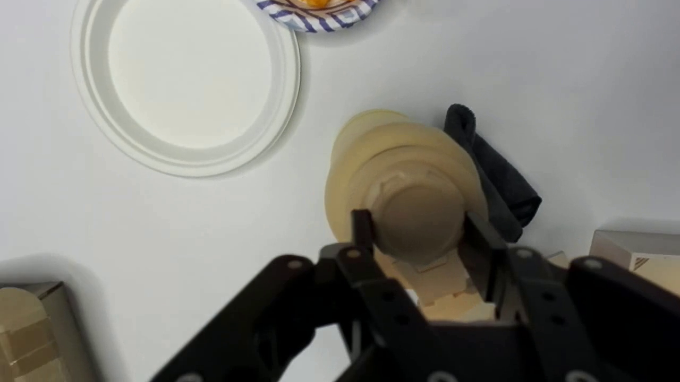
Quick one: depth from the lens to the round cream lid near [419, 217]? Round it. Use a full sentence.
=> The distance from the camera to the round cream lid near [419, 217] comes out to 0.15 metres.
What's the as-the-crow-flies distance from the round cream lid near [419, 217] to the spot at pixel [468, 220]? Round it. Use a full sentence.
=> Measured point to point, the round cream lid near [419, 217] and the spot at pixel [468, 220] are 0.02 metres apart.
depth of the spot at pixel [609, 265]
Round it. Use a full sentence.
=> Seen from the camera, the spot at pixel [609, 265] lies at a depth of 0.12 metres.
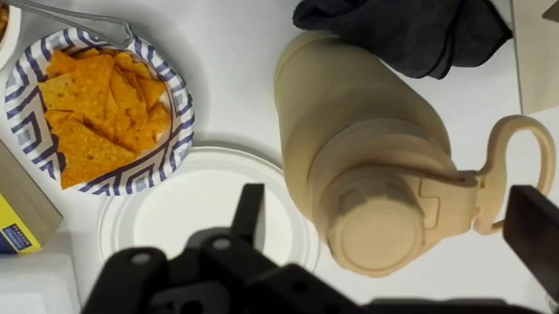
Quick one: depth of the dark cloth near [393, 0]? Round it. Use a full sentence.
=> The distance from the camera to the dark cloth near [393, 0] comes out to 0.31 metres.
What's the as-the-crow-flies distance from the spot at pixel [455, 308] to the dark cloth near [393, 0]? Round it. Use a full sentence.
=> Measured point to point, the spot at pixel [455, 308] and the dark cloth near [393, 0] are 0.26 metres apart.
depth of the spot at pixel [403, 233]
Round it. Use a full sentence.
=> Seen from the camera, the spot at pixel [403, 233] lies at a depth of 0.17 metres.
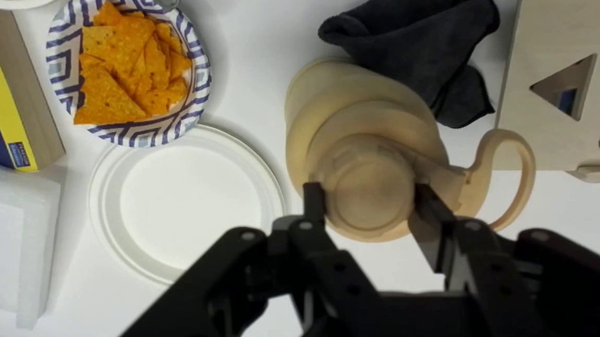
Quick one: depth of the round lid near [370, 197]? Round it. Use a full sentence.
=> The distance from the camera to the round lid near [370, 197] comes out to 0.15 metres.
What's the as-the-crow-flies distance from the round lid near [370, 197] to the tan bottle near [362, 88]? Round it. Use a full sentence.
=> Measured point to point, the round lid near [370, 197] and the tan bottle near [362, 88] are 0.07 metres apart.
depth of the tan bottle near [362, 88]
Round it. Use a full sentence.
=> Seen from the camera, the tan bottle near [362, 88] lies at a depth of 0.20 metres.
